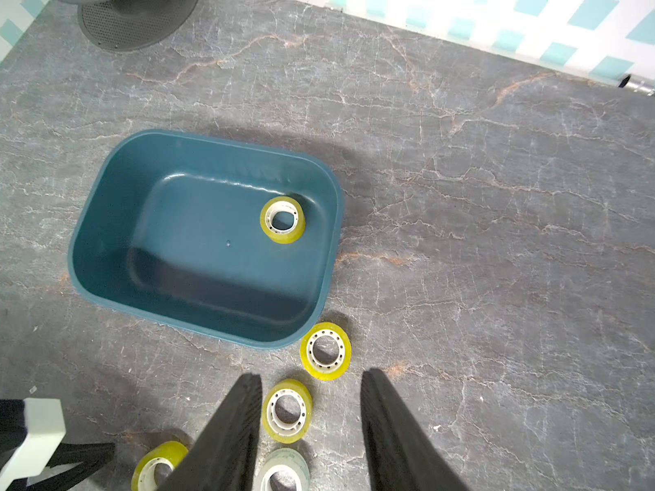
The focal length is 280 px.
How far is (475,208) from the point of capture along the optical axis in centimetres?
30.7

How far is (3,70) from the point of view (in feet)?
1.249

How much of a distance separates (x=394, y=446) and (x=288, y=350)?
0.228 metres

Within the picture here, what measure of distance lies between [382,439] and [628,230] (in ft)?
1.218

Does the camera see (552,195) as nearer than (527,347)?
No

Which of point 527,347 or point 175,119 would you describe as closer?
point 527,347

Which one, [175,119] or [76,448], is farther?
[175,119]

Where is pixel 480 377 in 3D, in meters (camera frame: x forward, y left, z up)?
(0.270, -0.142, -0.115)

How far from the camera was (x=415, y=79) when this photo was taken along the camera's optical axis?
34.7 centimetres

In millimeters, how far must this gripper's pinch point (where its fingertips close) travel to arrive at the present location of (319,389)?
193

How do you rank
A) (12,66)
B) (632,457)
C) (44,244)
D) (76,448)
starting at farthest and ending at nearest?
(12,66) > (44,244) > (632,457) > (76,448)

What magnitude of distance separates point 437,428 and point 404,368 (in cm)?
5.3

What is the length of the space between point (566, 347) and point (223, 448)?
328 millimetres

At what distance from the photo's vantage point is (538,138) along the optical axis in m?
0.324

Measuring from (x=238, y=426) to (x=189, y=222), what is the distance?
284 mm

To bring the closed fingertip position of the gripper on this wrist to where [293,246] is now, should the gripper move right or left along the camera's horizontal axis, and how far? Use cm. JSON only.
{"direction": "left", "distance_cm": 3.3}

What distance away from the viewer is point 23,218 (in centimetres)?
32.3

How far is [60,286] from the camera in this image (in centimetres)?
30.1

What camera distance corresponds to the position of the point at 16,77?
0.377 metres

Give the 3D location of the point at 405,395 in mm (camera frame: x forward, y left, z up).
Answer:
(268, -73, -132)

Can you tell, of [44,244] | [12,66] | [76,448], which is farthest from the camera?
[12,66]

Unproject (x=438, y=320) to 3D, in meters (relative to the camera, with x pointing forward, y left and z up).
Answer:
(0.282, -0.109, -0.069)

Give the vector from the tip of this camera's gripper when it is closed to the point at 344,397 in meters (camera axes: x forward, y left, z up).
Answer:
(0.172, -0.021, -0.087)

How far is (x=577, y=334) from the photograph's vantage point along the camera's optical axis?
10.89 inches

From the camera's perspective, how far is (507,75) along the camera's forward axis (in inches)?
13.52

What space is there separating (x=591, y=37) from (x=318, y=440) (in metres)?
0.511

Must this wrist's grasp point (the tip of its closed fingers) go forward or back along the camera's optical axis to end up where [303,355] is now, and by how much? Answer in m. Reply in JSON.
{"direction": "forward", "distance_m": 0.165}
